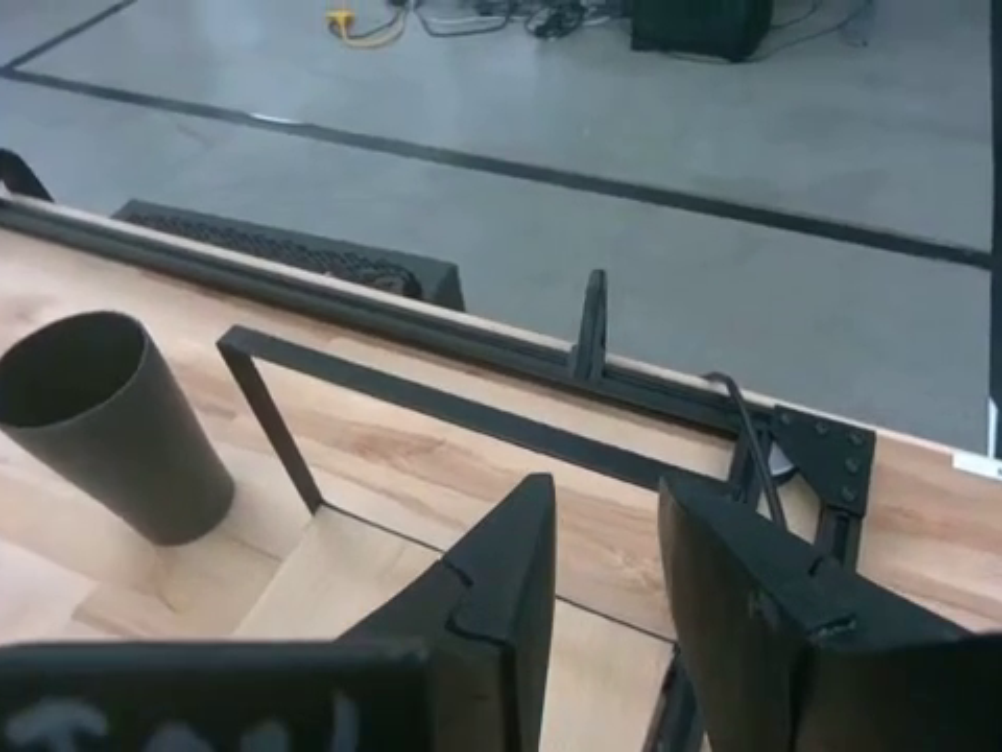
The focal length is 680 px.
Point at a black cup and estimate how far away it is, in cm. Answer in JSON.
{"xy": [105, 414], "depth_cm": 31.1}
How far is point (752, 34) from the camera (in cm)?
253.2
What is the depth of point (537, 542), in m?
0.079
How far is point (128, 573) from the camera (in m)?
0.396
